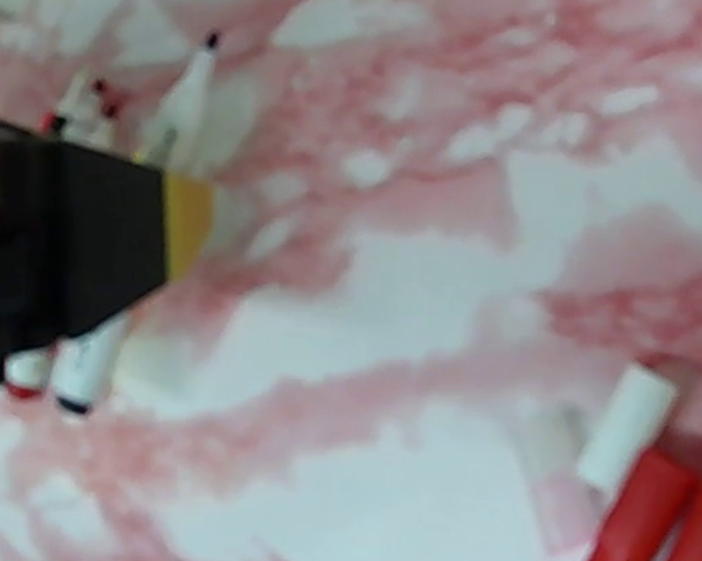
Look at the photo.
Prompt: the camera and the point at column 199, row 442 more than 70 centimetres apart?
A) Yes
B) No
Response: B

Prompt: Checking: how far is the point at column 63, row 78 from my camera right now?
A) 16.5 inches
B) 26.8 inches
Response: A

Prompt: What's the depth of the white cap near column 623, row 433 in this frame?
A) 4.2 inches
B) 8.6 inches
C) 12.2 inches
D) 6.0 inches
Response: B

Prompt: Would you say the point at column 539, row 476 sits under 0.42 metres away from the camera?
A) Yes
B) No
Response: A

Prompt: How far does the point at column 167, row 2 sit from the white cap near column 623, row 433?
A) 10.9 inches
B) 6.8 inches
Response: A

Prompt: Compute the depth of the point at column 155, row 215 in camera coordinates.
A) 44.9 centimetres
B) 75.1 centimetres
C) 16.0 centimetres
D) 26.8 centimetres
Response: D

